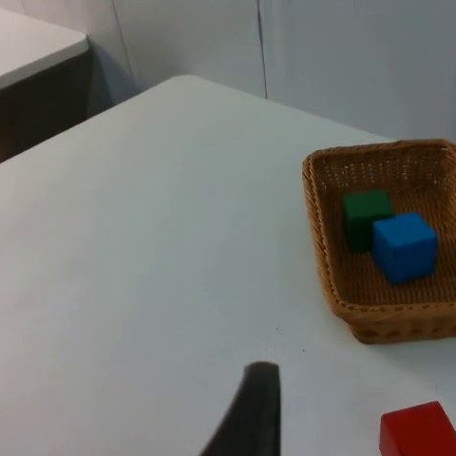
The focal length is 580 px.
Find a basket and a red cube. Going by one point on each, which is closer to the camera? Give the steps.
Basket: pixel (404, 317), depth ≈ 51.6 cm
Red cube: pixel (421, 431), depth ≈ 44.4 cm
Compare the depths: 44.4 < 51.6
Closer to the camera: red cube
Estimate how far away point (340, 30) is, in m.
0.817
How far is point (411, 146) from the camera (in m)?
0.725
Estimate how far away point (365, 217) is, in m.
0.632
